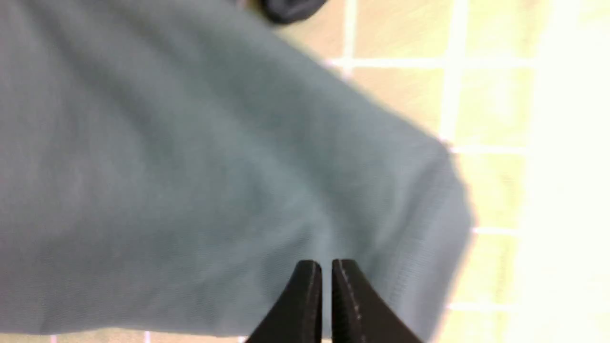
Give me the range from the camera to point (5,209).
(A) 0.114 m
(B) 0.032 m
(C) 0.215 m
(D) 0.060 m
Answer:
(C) 0.215 m
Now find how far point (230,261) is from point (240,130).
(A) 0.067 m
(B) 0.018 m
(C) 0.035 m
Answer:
(A) 0.067 m
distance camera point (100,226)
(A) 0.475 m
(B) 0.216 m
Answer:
(B) 0.216 m
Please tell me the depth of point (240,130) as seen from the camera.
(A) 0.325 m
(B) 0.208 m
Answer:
(B) 0.208 m
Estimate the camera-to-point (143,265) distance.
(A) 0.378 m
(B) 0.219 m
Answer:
(B) 0.219 m
